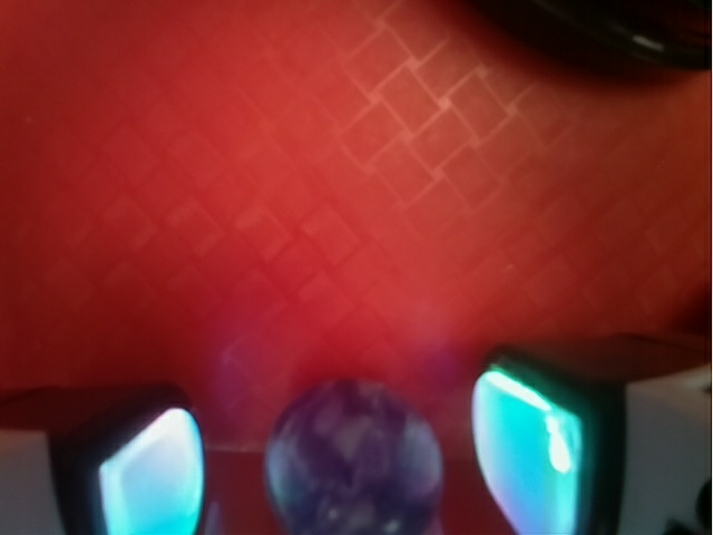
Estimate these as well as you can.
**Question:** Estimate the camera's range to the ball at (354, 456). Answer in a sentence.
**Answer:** In camera coordinates, the ball at (354, 456) has a depth of 4.5 cm.

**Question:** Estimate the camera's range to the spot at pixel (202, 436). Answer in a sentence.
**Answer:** In camera coordinates, the spot at pixel (202, 436) has a depth of 6.6 cm.

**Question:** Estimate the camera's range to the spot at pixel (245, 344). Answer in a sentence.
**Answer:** In camera coordinates, the spot at pixel (245, 344) has a depth of 6.4 cm.

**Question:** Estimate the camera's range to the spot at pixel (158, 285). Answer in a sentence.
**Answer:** In camera coordinates, the spot at pixel (158, 285) has a depth of 6.2 cm.

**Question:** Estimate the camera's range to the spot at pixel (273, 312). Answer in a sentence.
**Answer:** In camera coordinates, the spot at pixel (273, 312) has a depth of 6.3 cm.

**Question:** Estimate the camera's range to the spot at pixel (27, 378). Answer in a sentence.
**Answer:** In camera coordinates, the spot at pixel (27, 378) has a depth of 6.4 cm.

